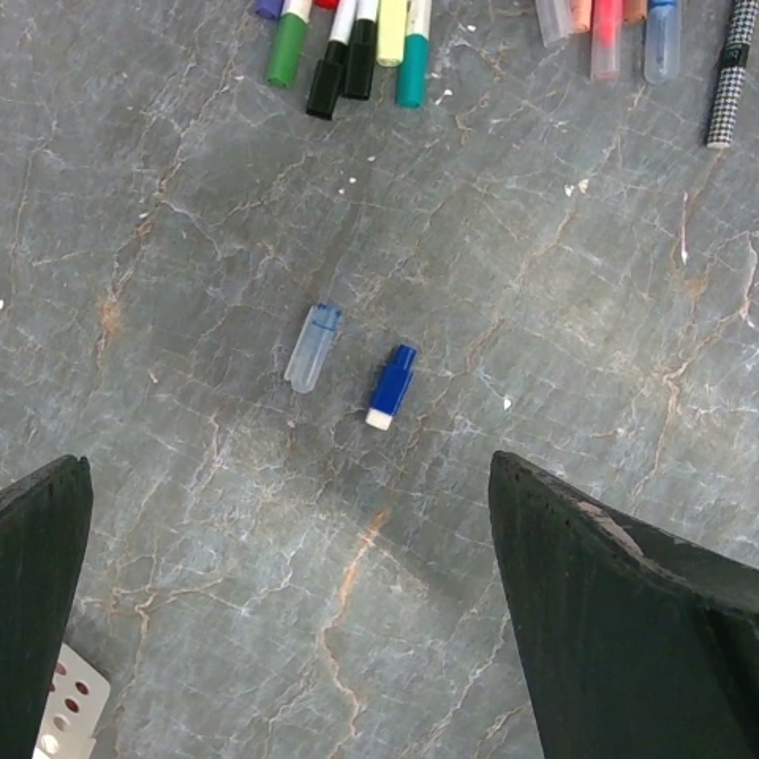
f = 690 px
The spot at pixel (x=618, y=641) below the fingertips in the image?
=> yes
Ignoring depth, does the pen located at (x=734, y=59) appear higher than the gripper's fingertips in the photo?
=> yes
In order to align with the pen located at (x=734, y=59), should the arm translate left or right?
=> right
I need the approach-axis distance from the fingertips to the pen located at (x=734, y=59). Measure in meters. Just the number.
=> 0.234
